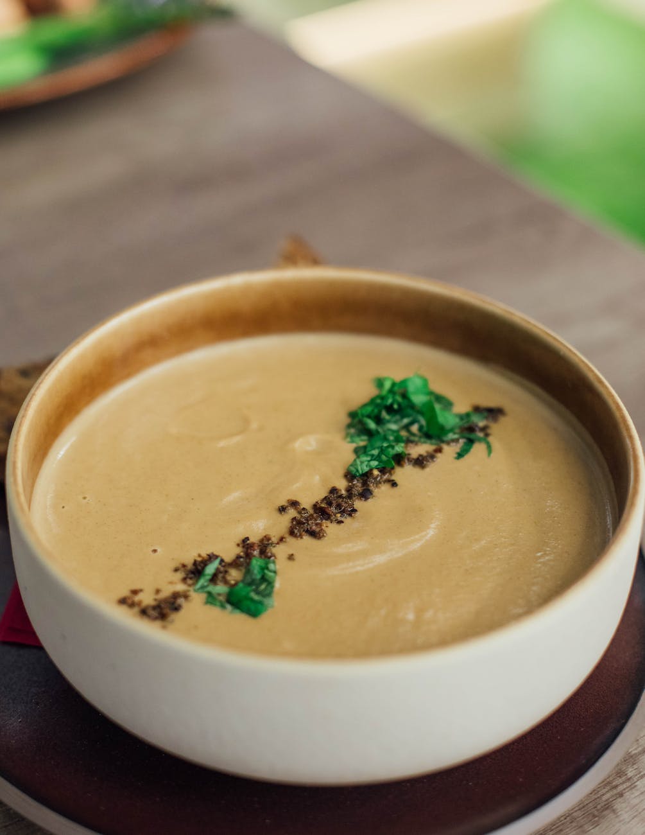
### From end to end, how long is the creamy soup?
14.7 centimeters

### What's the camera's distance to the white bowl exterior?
30.0 centimeters

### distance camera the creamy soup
39.8 centimeters

